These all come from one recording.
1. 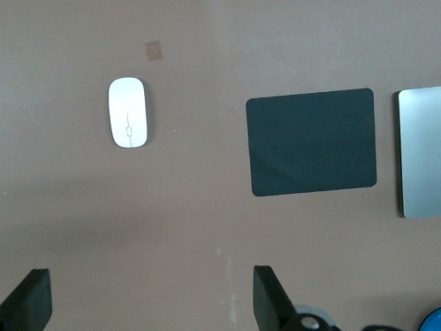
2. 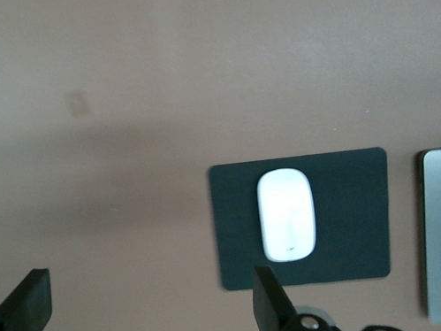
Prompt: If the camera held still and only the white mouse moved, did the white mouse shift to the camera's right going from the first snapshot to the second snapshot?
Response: yes

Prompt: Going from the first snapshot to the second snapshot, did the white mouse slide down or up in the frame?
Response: down

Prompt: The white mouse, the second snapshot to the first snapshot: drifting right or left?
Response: left

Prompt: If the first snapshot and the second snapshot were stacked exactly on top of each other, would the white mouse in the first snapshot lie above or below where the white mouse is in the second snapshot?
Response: above

